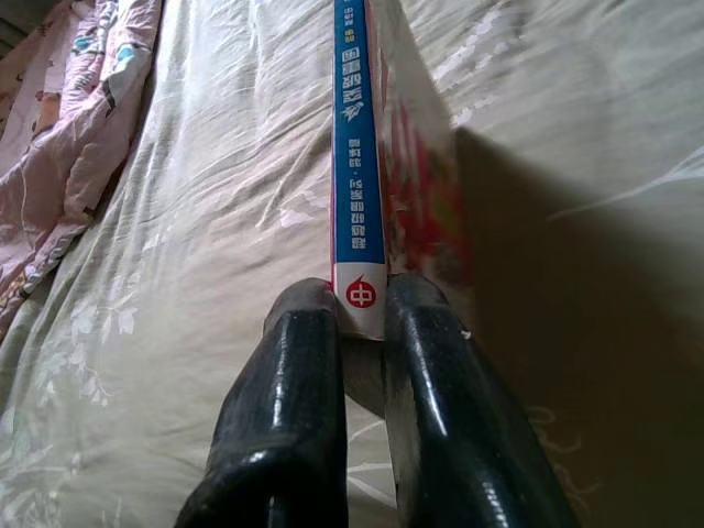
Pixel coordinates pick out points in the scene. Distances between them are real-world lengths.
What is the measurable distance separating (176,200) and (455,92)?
1.152 feet

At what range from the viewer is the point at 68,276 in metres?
0.626

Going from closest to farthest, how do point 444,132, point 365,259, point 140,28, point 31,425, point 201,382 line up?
point 365,259, point 444,132, point 201,382, point 31,425, point 140,28

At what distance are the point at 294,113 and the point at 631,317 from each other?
13.44 inches

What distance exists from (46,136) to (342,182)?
27.51 inches

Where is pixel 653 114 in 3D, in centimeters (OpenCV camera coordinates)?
(14.8, -7.1, 21.1)

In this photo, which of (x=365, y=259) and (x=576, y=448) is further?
(x=576, y=448)

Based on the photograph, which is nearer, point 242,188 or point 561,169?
point 561,169

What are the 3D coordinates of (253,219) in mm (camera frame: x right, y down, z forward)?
(-87, -37, 402)

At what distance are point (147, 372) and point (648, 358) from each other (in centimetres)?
40.1

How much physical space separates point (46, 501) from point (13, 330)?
0.320 m

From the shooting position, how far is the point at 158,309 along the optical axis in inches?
17.70

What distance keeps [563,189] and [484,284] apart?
0.209 feet

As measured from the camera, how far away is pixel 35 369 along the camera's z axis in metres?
0.586

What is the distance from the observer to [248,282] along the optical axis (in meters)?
0.372

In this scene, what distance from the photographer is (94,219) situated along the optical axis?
65.0 centimetres

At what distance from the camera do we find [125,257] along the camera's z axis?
0.542m

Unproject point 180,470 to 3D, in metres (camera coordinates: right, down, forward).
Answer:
(-0.130, 0.162, 0.338)

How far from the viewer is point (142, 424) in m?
0.391

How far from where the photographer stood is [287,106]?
1.444 feet

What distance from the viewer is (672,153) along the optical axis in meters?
0.199

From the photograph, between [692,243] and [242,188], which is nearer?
[692,243]

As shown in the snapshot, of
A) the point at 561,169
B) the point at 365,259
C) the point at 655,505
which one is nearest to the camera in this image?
the point at 365,259
